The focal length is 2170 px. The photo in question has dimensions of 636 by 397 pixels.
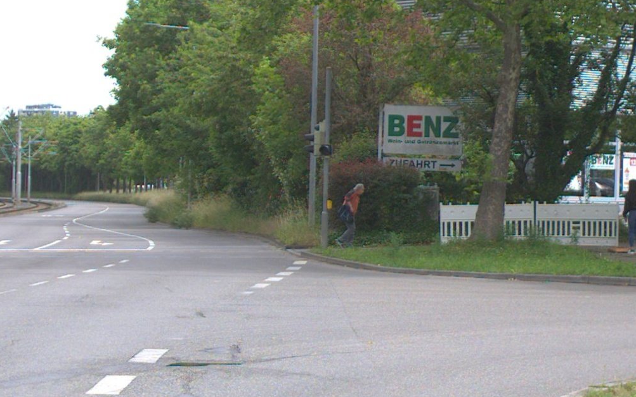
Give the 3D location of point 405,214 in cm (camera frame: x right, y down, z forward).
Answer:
(217, 41, 5382)

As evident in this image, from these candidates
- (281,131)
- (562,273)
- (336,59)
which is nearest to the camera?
(562,273)

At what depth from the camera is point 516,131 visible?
1831 inches

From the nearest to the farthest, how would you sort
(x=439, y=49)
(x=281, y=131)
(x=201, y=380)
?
(x=201, y=380) < (x=439, y=49) < (x=281, y=131)

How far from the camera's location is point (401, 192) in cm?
5349

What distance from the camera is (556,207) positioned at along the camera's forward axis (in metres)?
49.2

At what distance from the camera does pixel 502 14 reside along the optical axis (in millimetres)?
46218

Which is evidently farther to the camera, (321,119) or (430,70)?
(321,119)

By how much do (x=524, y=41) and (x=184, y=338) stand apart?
1025 inches

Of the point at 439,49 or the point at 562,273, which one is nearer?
the point at 562,273

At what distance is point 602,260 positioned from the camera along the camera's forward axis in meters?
40.6

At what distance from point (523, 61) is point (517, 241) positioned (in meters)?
3.88

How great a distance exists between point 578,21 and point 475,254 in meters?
8.47

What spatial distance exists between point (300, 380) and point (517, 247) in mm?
28437

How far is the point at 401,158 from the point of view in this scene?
55.1 m

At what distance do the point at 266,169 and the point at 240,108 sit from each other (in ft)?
12.7

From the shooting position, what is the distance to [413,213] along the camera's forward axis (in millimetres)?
53751

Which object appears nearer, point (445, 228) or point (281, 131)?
point (445, 228)

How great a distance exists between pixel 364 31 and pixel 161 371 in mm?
40776

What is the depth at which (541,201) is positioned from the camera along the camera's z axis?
5369 cm

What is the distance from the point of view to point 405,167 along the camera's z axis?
2127 inches

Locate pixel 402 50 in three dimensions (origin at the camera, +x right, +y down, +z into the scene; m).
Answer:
(2.29, -3.98, 58.88)

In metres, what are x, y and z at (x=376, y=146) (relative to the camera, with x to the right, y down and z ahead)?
(1.51, -1.32, 55.66)
